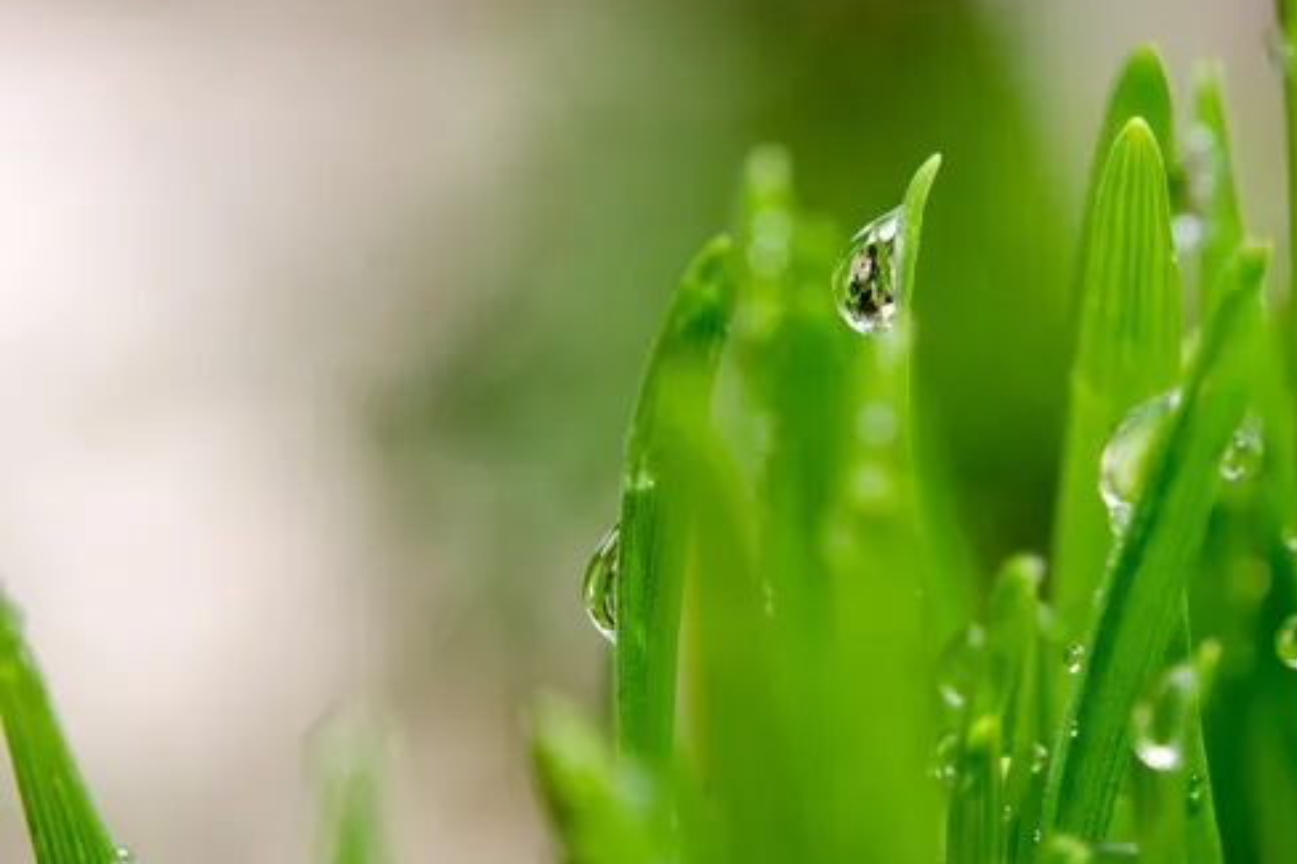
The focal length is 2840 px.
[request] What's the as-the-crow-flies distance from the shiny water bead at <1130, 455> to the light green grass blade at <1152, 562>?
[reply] 1.3 cm
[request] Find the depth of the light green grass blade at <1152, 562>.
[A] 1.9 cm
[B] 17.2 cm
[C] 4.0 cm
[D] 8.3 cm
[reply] D
